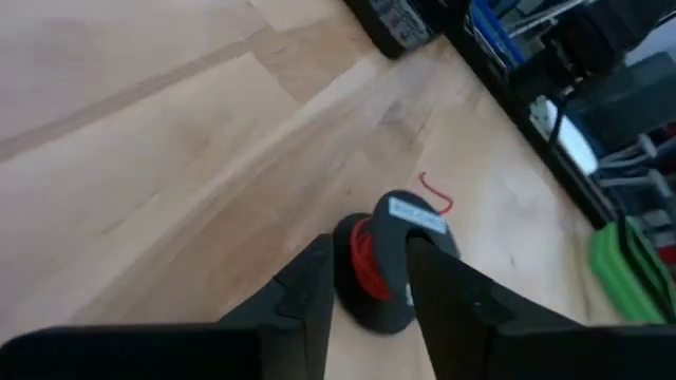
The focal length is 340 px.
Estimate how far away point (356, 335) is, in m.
0.162
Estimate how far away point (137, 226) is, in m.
0.122
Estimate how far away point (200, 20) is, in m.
0.184
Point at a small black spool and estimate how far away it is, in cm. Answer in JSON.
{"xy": [386, 317], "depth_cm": 17.5}
